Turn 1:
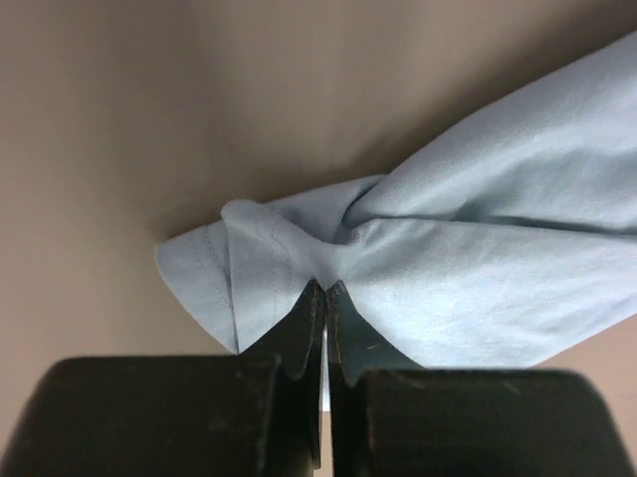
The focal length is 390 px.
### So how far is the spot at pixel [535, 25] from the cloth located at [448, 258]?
approx. 9 cm

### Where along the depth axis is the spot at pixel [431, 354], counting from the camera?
approx. 19 cm

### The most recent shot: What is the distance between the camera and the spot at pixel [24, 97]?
approx. 13 cm

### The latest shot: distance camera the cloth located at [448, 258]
approx. 15 cm

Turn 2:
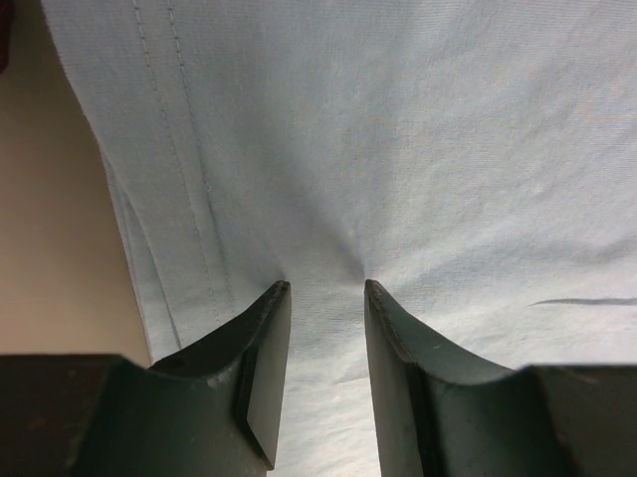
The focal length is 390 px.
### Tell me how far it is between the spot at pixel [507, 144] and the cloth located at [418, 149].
approx. 3 cm

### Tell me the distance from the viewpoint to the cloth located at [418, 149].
approx. 13 cm

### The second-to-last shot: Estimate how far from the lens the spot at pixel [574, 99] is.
approx. 12 cm

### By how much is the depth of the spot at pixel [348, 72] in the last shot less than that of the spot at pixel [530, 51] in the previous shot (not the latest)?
2 cm

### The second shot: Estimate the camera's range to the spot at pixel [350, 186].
approx. 13 cm

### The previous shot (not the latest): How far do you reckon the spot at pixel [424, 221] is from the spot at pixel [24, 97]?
approx. 14 cm

